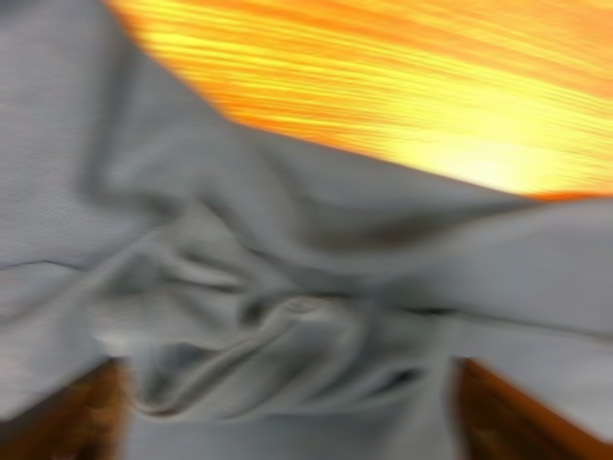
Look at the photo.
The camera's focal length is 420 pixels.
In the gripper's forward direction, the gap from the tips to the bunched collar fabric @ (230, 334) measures 87 mm.
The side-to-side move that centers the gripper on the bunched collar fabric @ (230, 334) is 30 mm left.
